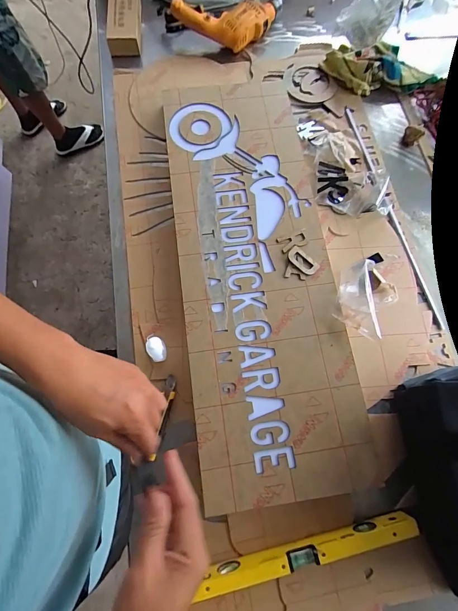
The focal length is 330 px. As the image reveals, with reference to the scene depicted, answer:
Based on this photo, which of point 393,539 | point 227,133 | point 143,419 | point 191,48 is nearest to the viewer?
point 143,419

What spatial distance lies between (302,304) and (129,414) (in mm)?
420

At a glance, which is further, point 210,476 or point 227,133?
point 227,133

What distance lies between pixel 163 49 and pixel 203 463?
3.483 feet

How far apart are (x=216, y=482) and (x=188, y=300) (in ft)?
1.057

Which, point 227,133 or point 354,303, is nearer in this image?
point 354,303

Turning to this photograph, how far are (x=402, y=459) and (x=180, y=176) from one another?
724 millimetres

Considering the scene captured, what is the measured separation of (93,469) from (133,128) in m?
0.776

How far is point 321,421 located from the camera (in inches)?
22.74

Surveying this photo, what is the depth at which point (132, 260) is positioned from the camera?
712 millimetres

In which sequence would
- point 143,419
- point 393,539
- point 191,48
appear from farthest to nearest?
point 191,48
point 393,539
point 143,419

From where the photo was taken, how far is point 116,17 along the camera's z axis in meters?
0.875

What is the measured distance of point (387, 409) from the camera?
63.4 centimetres

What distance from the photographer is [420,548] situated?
56.1 cm

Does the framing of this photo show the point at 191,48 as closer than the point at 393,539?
No

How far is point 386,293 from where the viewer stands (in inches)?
27.26

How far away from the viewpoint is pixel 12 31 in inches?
44.97

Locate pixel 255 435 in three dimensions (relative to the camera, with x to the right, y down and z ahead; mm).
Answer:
(46, 226, 569)

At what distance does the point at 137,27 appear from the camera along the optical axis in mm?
879

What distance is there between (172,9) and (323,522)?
1.243 metres

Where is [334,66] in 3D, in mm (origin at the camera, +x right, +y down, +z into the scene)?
(284, -643, 880)

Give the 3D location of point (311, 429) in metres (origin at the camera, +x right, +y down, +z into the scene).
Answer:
(0.145, 0.217, 0.574)

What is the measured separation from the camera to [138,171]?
2.558 feet
